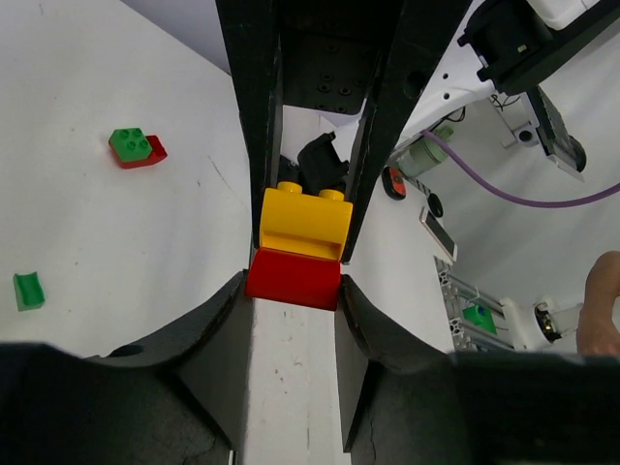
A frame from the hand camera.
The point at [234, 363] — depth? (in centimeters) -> about 10.6 cm
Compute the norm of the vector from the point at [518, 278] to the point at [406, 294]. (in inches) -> about 29.5 in
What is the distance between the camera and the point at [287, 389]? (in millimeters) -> about 462 mm
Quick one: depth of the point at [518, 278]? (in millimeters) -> about 1296 mm
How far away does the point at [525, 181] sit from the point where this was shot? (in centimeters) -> about 104.5 cm
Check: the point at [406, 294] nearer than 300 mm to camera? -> no
